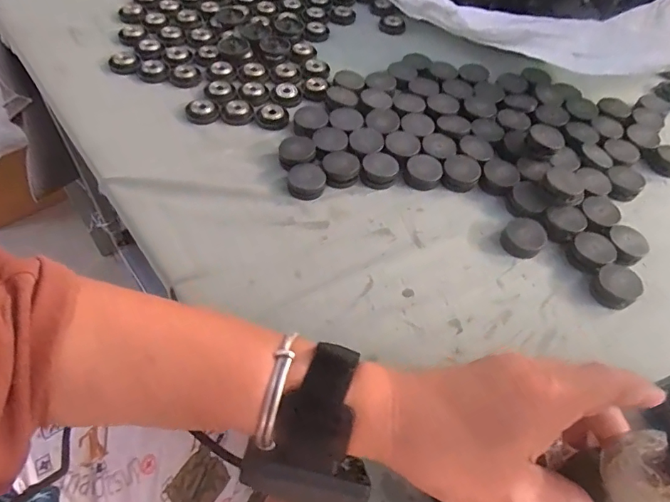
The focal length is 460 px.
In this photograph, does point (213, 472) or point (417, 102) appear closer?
point (213, 472)

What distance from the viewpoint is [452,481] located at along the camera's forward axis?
206 mm

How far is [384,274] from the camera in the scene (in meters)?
0.363

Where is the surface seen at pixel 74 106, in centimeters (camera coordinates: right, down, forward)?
(-25.0, -13.8, 43.7)

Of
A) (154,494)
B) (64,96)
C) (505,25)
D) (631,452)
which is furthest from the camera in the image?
(505,25)

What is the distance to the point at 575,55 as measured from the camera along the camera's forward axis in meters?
0.513

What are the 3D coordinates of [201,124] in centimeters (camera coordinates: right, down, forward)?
(-13.0, -12.3, 44.7)

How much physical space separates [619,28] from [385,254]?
39.0cm

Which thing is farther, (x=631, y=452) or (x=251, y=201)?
(x=251, y=201)

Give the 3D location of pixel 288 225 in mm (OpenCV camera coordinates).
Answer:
(-39, -21, 384)

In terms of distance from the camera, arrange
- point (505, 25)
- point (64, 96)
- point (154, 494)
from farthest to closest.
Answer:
point (505, 25)
point (64, 96)
point (154, 494)

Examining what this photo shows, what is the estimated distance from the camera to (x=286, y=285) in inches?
13.54

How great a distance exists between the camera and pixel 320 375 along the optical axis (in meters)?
0.217

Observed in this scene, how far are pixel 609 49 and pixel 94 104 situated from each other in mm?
532

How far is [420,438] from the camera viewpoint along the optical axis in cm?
20.8

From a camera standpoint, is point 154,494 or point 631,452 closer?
point 631,452

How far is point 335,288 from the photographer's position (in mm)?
350

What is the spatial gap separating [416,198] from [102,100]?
321mm

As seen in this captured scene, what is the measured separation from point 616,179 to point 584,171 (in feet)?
0.101

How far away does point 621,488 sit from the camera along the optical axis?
20.4 centimetres

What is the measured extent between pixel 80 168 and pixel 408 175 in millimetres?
652

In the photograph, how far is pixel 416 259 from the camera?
14.79 inches
